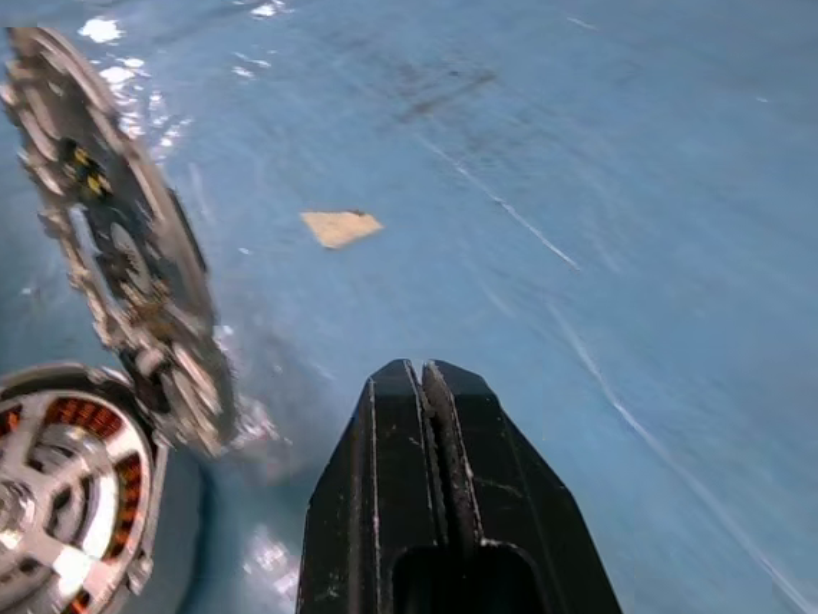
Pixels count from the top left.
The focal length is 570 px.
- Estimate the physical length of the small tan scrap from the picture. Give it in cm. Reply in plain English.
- Maybe 3.0 centimeters.
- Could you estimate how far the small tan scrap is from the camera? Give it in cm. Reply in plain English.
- 23.3 centimeters.
